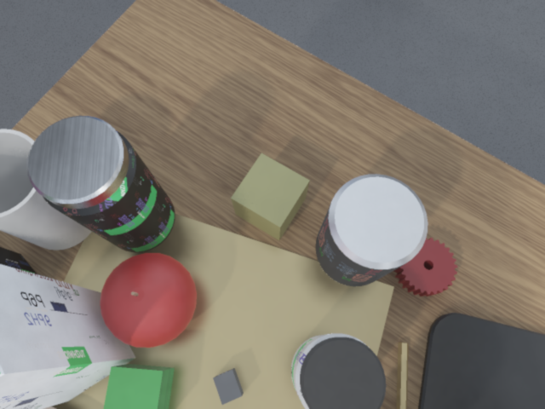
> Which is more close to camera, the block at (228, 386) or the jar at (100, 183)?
the jar
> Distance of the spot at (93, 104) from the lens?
46.9 cm
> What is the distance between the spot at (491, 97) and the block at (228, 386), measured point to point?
129.8 cm
